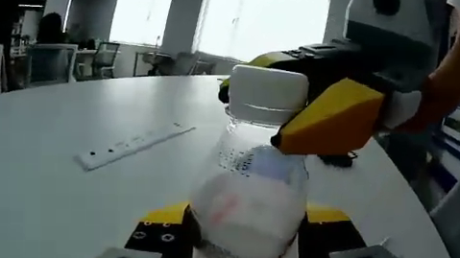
Scanning this image left to right, as in English, would you reach the white power strip before or after the centre?
Answer: before
Sweeping the gripper from the image's left edge toward its right edge, which object does it meet first, the white cap at x=266, y=95 or the white power strip?
Answer: the white power strip
Would a depth camera at this viewpoint give the white power strip a greater depth reading than the white cap at x=266, y=95?
Answer: yes
Is it correct to say that the white power strip sits nearer to the camera than the white cap at x=266, y=95?
Answer: no
